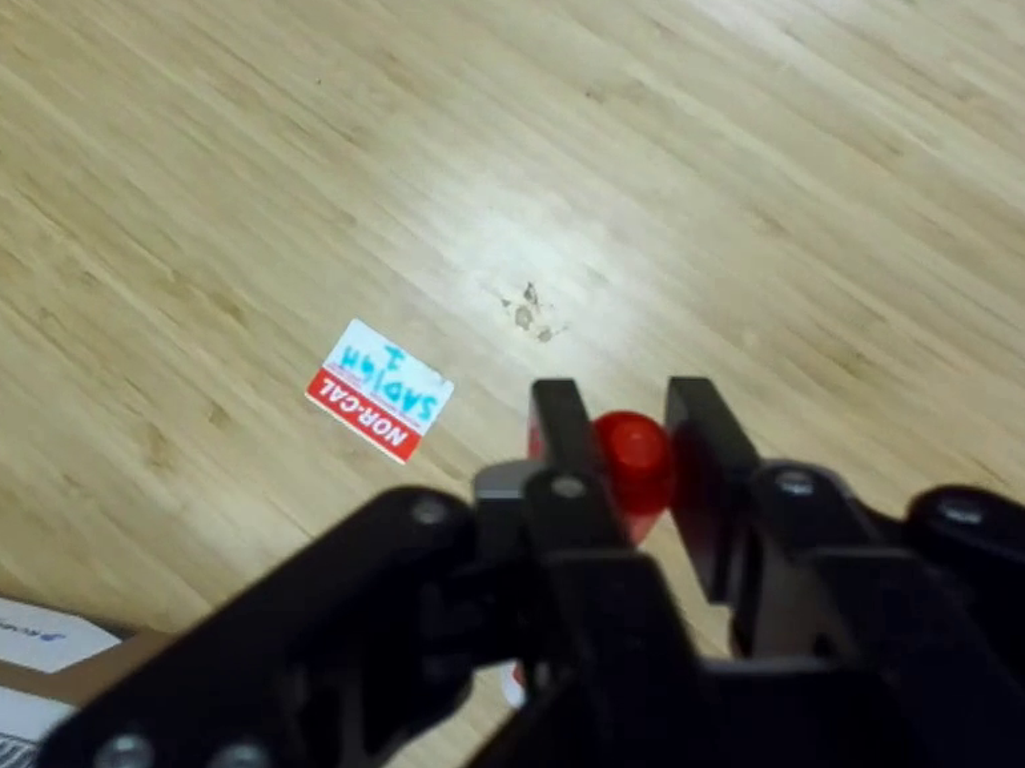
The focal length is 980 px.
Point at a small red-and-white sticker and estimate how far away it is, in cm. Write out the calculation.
Location: (380, 391)
Edge pixels: (327, 356), (430, 424)
Size in the image = √((430 - 327)² + (424 - 356)²) = 123 px
Actual size ≈ 5.0 cm
Distance from the camera = focal length · actual size / size in the image = 980 · 5.0 / 123 = 39.8 cm
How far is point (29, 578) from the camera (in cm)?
40.4
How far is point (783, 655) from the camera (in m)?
0.112
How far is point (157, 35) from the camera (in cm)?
42.4
